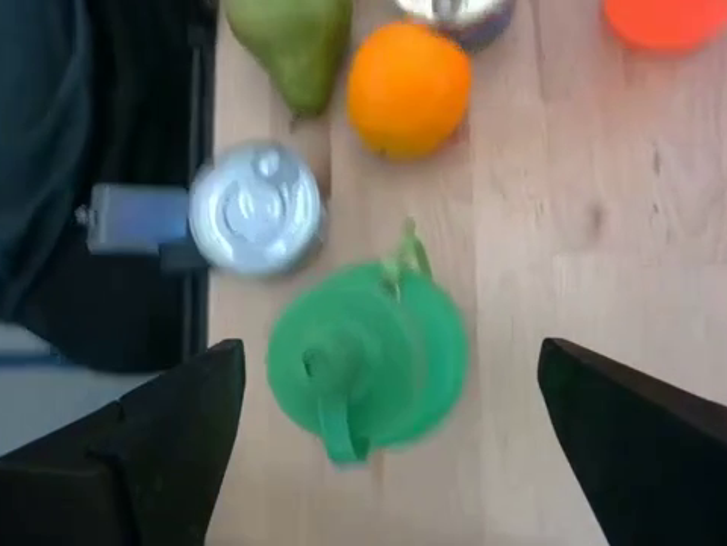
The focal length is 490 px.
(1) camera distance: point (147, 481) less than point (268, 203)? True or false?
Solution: True.
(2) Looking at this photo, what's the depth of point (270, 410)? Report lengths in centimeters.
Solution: 32.5
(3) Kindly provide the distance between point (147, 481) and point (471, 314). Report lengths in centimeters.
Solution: 26.1
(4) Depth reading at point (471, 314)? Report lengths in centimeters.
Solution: 30.7
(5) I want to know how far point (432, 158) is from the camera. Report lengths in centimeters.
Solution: 32.6
